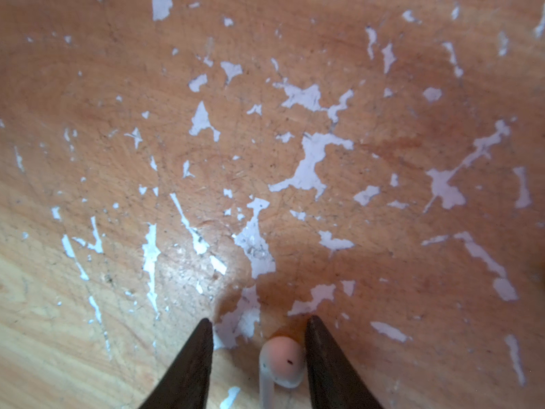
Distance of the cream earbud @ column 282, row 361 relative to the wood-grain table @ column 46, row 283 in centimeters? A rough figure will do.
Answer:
12 cm.
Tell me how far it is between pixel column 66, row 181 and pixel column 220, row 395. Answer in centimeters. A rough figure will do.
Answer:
12 cm.
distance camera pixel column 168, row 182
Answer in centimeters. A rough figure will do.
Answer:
10 cm.
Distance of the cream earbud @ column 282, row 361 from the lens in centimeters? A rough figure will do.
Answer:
9 cm.
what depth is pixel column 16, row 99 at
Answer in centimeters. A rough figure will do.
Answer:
10 cm.
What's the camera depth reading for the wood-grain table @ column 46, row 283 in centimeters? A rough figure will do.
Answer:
11 cm.
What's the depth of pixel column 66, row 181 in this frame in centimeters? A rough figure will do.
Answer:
10 cm.
